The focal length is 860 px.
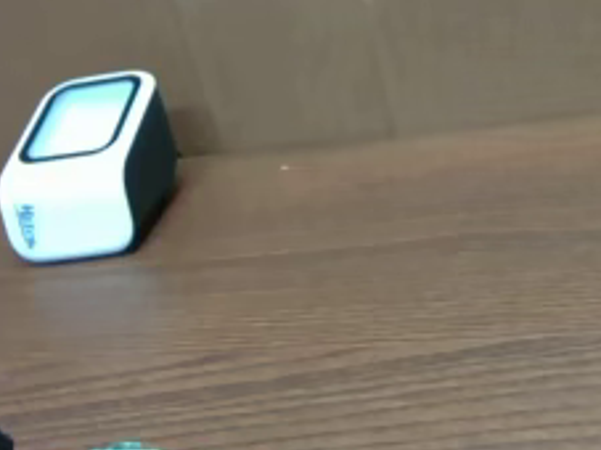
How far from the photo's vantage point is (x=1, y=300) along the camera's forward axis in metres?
0.587

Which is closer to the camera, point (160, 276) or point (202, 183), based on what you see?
point (160, 276)

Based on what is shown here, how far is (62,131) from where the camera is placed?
62.3cm

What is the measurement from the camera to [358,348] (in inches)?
17.22

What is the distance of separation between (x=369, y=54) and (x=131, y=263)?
224 mm

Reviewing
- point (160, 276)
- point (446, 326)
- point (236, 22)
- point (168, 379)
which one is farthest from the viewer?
point (236, 22)

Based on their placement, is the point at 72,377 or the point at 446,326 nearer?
the point at 446,326

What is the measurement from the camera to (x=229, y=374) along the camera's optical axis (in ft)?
1.473

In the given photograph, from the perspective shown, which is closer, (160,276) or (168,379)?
(168,379)

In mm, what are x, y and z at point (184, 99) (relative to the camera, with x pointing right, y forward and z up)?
(-90, 709, 102)

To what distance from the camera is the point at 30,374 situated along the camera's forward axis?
0.501 m

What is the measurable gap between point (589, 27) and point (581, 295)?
23.8 centimetres

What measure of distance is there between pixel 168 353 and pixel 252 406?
0.078 meters

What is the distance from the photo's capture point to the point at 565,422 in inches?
13.87

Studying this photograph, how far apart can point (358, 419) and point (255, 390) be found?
6.2 cm

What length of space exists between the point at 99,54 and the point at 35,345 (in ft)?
0.906

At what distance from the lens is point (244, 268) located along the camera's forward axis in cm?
54.0

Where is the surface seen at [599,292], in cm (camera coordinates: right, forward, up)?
(15.1, 41.9, -3.5)

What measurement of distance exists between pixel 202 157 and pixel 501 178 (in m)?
0.269

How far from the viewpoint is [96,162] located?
58.4 centimetres

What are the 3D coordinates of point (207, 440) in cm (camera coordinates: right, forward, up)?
(-3.9, 41.1, -9.7)

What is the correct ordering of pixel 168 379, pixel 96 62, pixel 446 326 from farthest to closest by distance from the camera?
pixel 96 62, pixel 168 379, pixel 446 326

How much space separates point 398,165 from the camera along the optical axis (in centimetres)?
61.3
